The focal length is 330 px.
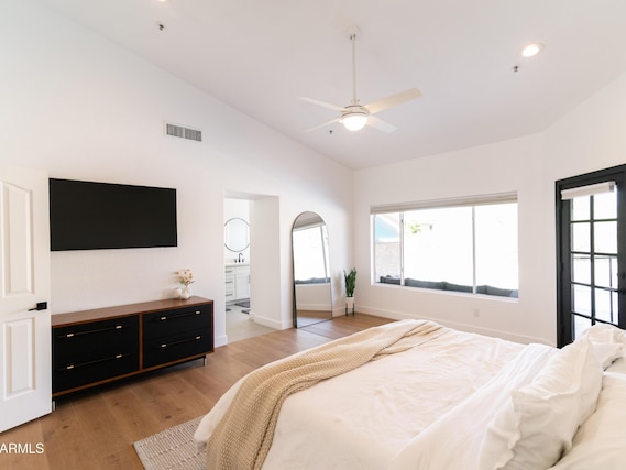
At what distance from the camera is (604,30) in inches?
98.8

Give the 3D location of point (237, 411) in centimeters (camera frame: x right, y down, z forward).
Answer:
(-40, 94, 176)

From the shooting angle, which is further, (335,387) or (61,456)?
(61,456)

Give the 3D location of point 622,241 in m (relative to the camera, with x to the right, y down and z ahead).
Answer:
(2.83, 0.06, 2.98)

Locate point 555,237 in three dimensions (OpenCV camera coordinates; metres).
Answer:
(2.94, 0.03, 3.96)

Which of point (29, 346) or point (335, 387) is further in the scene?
point (29, 346)

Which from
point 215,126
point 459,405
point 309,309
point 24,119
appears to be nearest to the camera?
point 459,405

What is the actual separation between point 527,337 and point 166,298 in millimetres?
4664

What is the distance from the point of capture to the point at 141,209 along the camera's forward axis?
146 inches

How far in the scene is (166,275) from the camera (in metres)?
4.04

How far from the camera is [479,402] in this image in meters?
1.47

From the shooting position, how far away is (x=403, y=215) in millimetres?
5871

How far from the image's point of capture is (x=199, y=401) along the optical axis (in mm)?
3005

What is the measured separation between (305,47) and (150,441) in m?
3.62

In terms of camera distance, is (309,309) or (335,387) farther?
(309,309)

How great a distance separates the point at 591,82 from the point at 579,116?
1.60ft

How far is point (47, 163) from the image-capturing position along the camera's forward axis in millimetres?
3295

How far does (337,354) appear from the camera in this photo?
2.07m

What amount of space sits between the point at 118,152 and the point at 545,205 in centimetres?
515

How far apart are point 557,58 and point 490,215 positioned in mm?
2356

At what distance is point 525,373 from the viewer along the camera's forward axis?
5.64ft

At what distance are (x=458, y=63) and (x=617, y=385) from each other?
9.50 ft

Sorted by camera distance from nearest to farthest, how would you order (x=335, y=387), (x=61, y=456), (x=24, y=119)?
(x=335, y=387) → (x=61, y=456) → (x=24, y=119)
